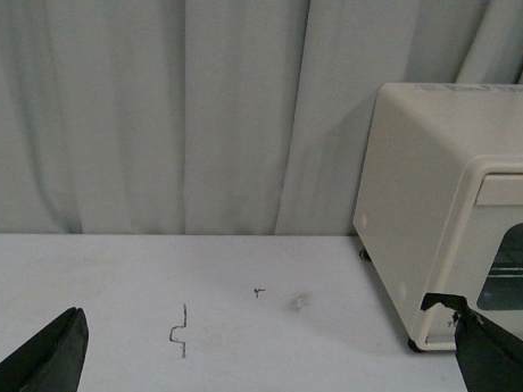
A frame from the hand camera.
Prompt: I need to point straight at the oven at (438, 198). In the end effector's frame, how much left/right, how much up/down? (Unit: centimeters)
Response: 16.1 cm right and 9.5 cm down.

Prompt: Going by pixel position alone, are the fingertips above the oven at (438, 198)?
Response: No.

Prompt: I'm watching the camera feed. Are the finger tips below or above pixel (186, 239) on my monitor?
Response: Below.

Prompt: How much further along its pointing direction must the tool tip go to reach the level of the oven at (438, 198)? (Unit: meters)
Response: Approximately 0.235 m.

